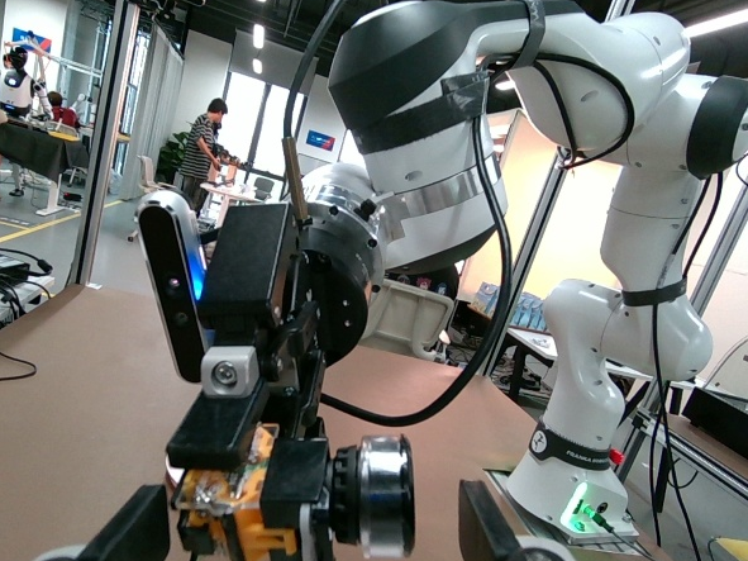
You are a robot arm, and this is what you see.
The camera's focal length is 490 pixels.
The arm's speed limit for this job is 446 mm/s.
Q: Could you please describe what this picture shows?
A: A white robot arm with a camera and a black gripper-like tool on its end reaches over a brown tabletop in a workshop or lab, with a person standing in the background.
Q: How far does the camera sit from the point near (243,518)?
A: approx. 15.9 cm
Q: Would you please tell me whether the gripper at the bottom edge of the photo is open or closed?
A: The gripper is open, with its black fingers apart.
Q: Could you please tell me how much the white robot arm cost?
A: I'm sorry, but the photo can't show what the arm cost.
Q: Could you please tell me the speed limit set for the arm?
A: 446 mm/s.
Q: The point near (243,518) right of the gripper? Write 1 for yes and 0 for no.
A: 0
